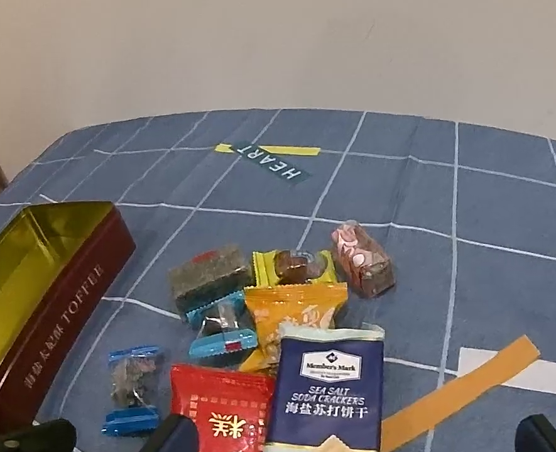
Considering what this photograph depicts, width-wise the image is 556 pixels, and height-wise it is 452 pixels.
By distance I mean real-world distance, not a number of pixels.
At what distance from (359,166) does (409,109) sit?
0.155 meters

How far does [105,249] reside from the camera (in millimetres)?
320

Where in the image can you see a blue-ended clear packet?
[132,393]

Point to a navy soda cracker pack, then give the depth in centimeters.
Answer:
(325, 434), 15.4 centimeters

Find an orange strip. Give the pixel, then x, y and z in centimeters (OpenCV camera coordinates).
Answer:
(457,399), at (10.1, 9.7, 18.6)

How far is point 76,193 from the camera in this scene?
1.626 feet

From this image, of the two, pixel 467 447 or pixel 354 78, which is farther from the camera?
pixel 354 78

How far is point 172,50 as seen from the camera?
56.8 cm

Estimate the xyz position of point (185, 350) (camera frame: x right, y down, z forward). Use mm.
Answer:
(-66, 82, 252)

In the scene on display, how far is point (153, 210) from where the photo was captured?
407mm

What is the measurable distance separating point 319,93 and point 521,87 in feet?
0.890

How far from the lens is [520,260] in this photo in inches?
10.26

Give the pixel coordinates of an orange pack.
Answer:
[288, 317]

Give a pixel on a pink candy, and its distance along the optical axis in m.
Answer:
(366, 258), 0.248 m

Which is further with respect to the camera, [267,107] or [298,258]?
[267,107]

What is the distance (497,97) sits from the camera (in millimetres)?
419

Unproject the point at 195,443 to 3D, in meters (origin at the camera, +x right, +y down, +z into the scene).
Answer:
(-0.026, 0.059, 0.094)

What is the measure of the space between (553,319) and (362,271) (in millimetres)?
141

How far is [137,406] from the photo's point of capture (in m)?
0.211

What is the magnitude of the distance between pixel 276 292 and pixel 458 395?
13.1 cm

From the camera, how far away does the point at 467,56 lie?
16.08 inches

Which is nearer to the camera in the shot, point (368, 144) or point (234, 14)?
point (368, 144)
